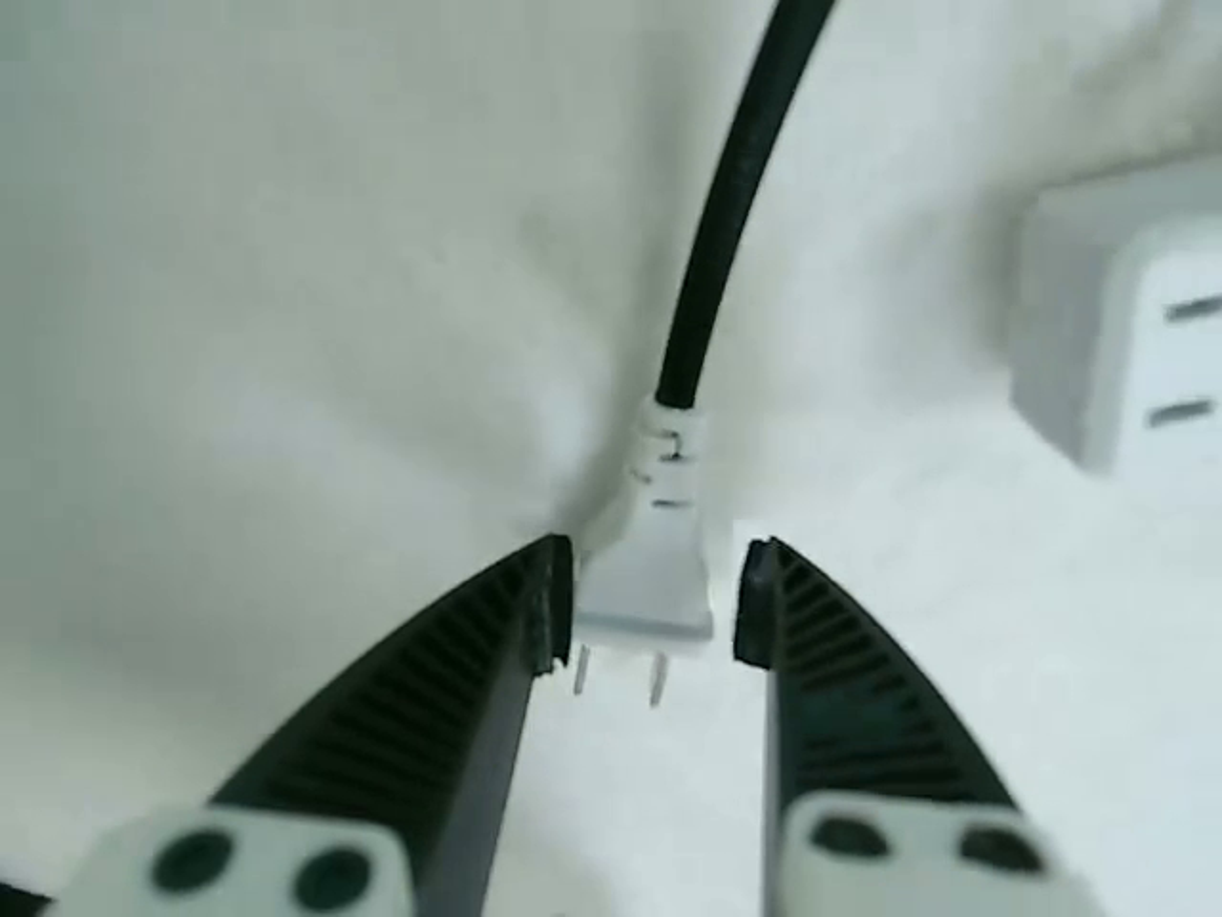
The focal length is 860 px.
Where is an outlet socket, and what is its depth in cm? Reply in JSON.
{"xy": [1127, 316], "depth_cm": 9.0}
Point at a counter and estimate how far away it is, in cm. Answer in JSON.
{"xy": [251, 285], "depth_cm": 11.3}
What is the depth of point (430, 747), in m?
0.09
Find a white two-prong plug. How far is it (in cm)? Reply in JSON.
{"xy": [646, 553], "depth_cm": 12.3}
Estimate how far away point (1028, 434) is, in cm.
12.4
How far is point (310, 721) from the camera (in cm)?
9.1
